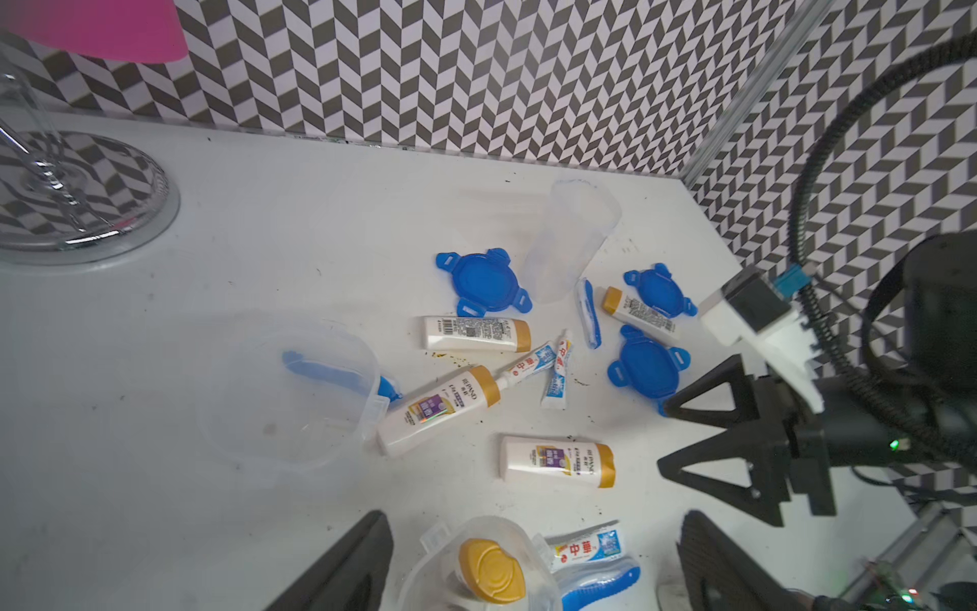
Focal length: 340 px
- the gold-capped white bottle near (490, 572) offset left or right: Left 16 mm.
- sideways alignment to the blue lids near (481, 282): Left 46 mm.
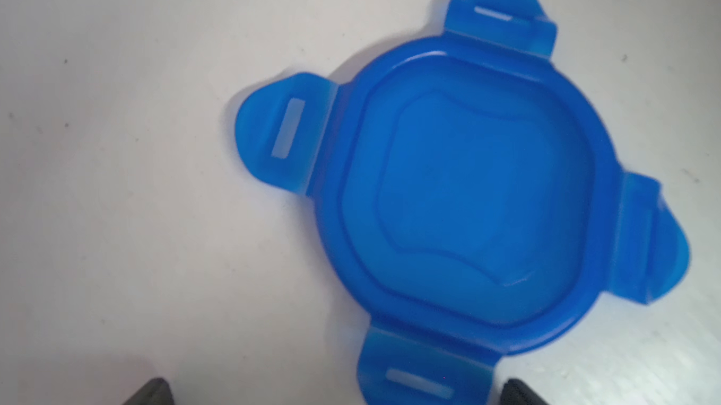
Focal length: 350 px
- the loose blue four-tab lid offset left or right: Right 42 mm.
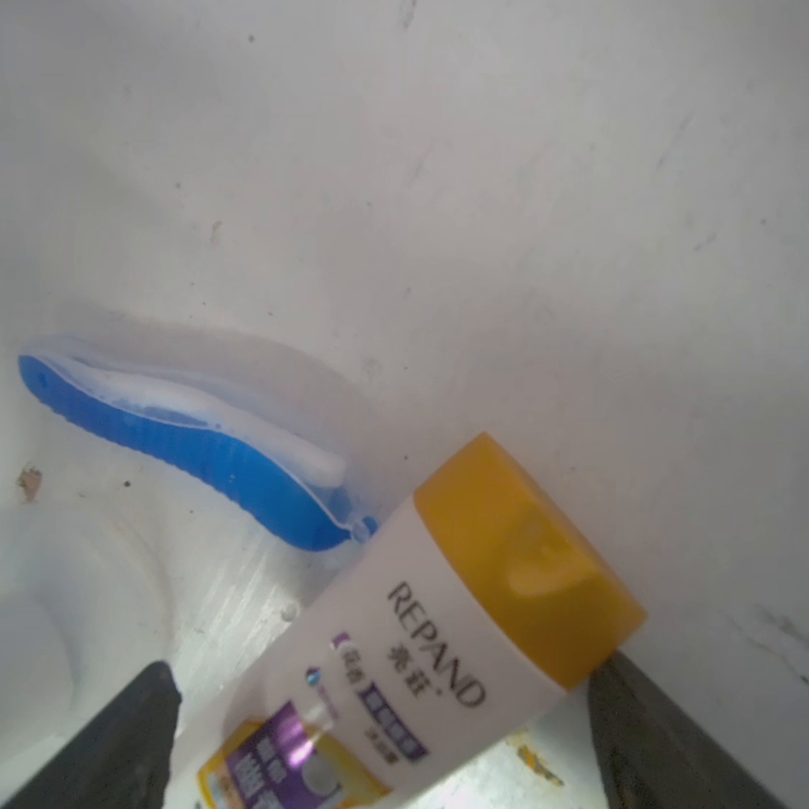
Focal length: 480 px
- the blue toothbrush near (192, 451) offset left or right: Left 39 mm.
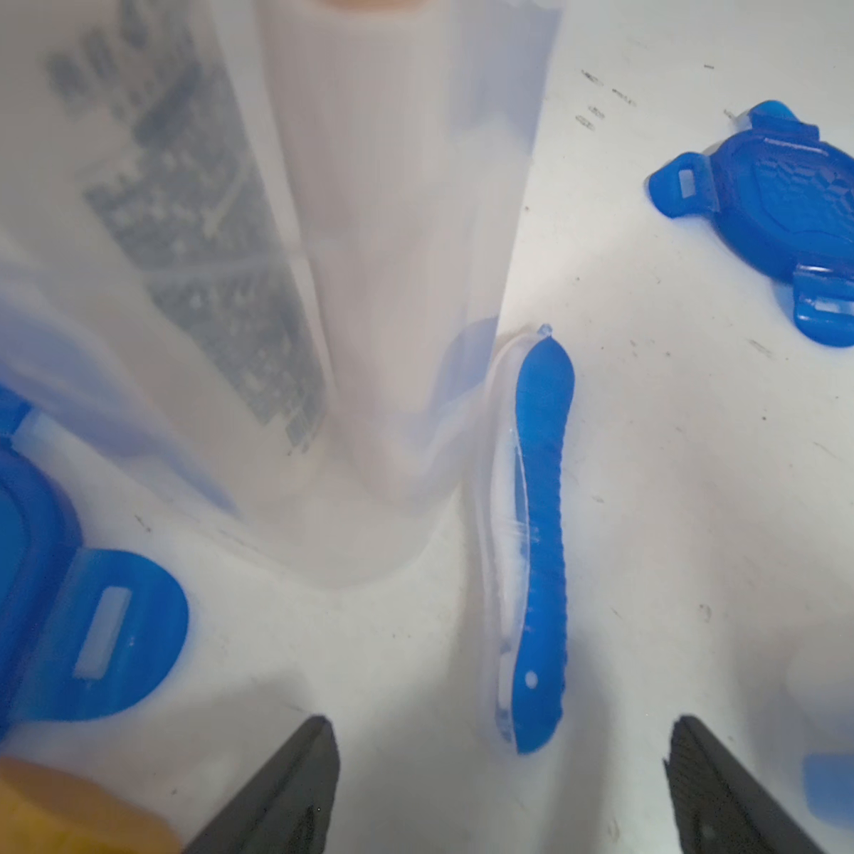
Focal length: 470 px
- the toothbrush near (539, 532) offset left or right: Right 15 mm.
